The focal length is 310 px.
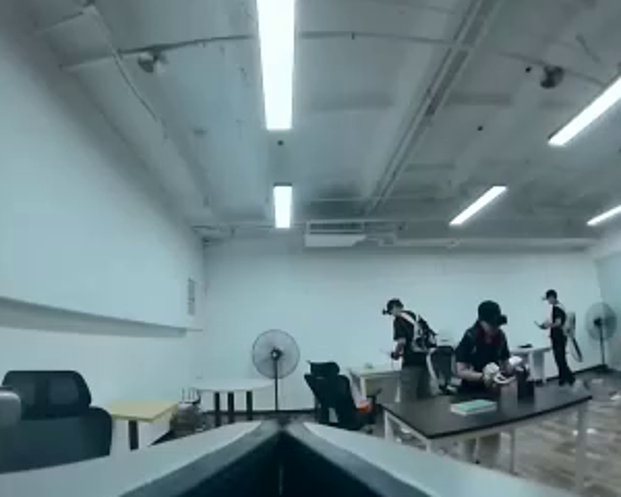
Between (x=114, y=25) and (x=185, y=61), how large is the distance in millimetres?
581

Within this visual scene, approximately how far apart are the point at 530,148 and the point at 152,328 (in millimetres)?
5066

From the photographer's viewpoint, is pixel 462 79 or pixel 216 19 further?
pixel 462 79

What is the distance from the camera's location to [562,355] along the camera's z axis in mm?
4347

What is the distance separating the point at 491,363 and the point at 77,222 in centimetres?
311.7

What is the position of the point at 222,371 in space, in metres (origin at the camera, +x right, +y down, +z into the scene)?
(-1.359, 1.920, 4.518)

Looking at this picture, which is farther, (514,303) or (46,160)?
(514,303)

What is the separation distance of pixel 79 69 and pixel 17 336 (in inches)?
71.62

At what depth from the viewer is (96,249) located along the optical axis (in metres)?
2.043

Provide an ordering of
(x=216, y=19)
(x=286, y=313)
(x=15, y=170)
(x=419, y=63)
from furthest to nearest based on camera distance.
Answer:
(x=286, y=313) → (x=419, y=63) → (x=216, y=19) → (x=15, y=170)

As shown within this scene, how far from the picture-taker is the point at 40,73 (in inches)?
54.77

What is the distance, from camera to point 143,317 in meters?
2.732

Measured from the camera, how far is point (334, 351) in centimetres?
472.8

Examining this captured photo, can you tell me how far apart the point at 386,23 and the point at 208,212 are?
10.031 feet

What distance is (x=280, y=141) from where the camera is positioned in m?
3.288

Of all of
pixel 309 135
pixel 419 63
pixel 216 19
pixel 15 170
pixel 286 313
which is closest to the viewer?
pixel 15 170

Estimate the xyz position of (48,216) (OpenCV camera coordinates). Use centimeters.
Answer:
(-157.7, -22.7, 153.5)

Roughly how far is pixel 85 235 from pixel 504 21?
135.19 inches

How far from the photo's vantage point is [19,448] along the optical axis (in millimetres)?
684

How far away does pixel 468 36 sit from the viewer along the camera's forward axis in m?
2.002

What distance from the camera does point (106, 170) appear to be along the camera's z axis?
2221 mm

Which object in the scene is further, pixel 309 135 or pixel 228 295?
pixel 228 295

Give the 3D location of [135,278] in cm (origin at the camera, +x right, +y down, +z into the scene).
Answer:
(-162.1, 26.1, 263.3)
